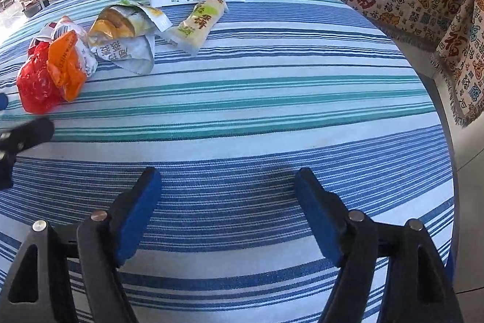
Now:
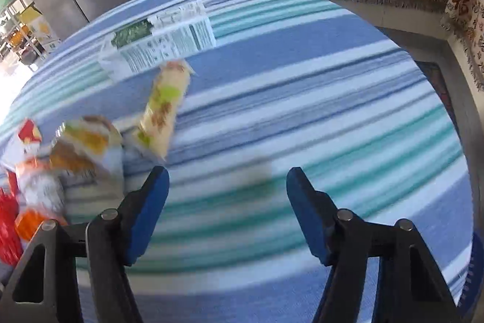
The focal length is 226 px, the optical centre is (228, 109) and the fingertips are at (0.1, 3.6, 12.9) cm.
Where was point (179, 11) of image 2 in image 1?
out of view
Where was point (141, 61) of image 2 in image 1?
out of view
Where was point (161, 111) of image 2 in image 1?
[203, 18]
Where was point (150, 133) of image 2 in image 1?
[191, 28]
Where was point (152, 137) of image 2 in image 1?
[192, 30]
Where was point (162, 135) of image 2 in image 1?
[201, 31]
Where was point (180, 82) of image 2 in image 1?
[218, 9]
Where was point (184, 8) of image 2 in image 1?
out of view
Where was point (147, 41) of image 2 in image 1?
out of view
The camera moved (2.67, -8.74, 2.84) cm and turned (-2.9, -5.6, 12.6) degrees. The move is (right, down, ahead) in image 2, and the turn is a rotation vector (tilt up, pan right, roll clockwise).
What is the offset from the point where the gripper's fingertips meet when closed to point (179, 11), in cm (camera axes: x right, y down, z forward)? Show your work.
Match in image 1: out of view, so can't triangulate
Estimated depth: about 20.3 cm
Right of the camera: about -4.8 cm
Down from the camera: about -9.6 cm
From the fingertips = (right, down, depth) - fingertips = (-4.8, -9.6, 20.3) - (0.1, 3.6, 12.9) = (-4.9, -13.2, 7.4) cm
Is that point where the fingertips would close? no
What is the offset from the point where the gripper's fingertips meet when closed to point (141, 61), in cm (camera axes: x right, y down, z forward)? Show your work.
Match in image 1: out of view, so can't triangulate
Estimated depth: about 20.9 cm
Right of the camera: about -8.6 cm
Down from the camera: about -4.7 cm
From the fingertips = (right, down, depth) - fingertips = (-8.6, -4.7, 20.9) - (0.1, 3.6, 12.9) = (-8.7, -8.3, 8.0) cm
Is that point where the fingertips would close? no
